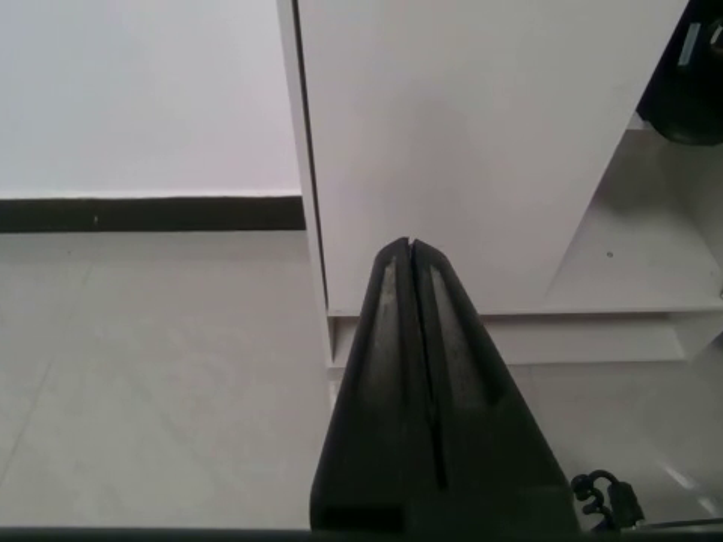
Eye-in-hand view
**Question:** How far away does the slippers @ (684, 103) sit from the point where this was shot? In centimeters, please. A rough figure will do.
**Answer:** The estimated depth of the slippers @ (684, 103) from the camera is 36 cm.

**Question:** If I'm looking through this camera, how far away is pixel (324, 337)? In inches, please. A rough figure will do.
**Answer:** Relative to the camera, pixel (324, 337) sits at a depth of 20 in.

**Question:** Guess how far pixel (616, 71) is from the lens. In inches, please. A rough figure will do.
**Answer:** From the viewpoint of this photo, pixel (616, 71) is 12 in away.

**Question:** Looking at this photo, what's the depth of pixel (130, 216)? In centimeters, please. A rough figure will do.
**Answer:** From the viewpoint of this photo, pixel (130, 216) is 68 cm away.

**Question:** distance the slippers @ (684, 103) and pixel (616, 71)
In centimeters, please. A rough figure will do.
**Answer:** Going straight from the slippers @ (684, 103) to pixel (616, 71) covers 11 cm.

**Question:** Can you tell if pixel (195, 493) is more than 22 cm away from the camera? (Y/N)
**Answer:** Y.

